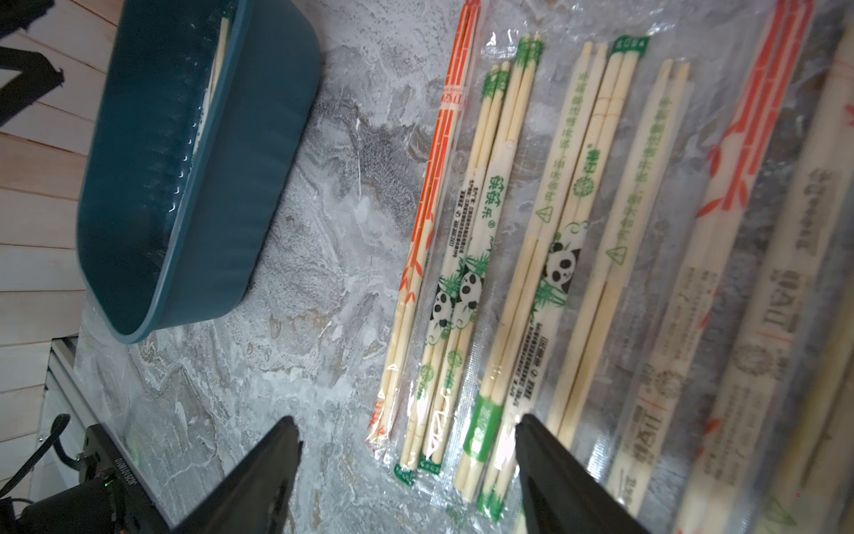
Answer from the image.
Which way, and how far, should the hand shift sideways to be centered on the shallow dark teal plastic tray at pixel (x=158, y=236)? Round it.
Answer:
Left: 24 centimeters
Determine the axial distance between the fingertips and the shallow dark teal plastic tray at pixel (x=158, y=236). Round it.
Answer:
20 centimeters
